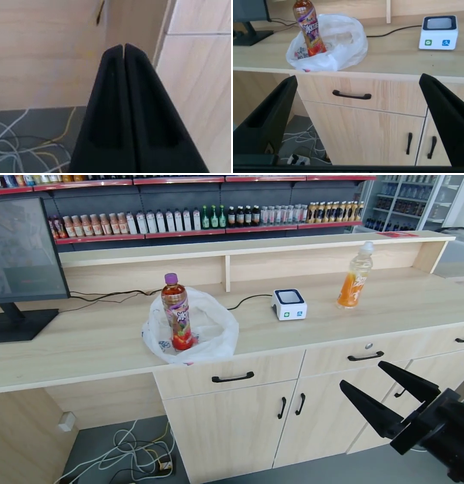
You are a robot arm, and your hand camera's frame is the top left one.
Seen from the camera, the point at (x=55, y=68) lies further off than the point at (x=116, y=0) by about 306 millimetres.
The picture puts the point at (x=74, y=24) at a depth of 1062 millimetres.
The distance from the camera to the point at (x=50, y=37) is 1086 millimetres.
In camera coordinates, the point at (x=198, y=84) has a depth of 655 millimetres.
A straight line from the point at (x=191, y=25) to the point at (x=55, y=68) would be 750 millimetres long.
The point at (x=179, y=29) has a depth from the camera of 536 millimetres.
